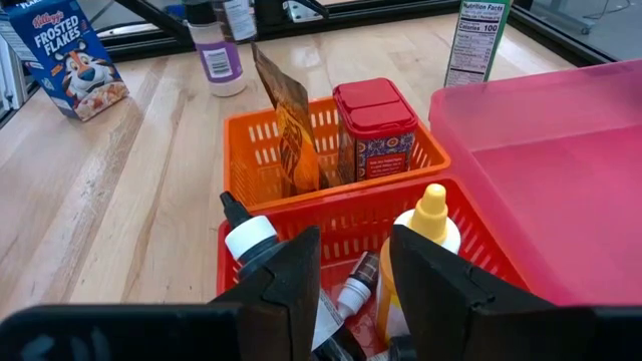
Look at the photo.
Seen from the camera, does reaching the yellow-capped squeeze bottle at (431, 213) from its right put the hand between the white-capped bottle at (254, 241) and the yellow-capped squeeze bottle at (431, 213)?
Answer:
No.
Which is safer from a crop that removes the top part of the photo, the yellow-capped squeeze bottle at (431, 213) or the brown packet at (286, 119)?
Answer:
The yellow-capped squeeze bottle.
Would moving the brown packet at (286, 119) a bit to the left, as the camera sees it, bring it sideways closer to the yellow-capped squeeze bottle at (431, 213)?
Answer:
No.
A vertical partition drawn in the image halfway between the white-capped bottle at (254, 241) and the red-lidded jar at (378, 127) splits the picture in two. Which part holds the white-capped bottle at (254, 241): right or left?
Answer:
Left.
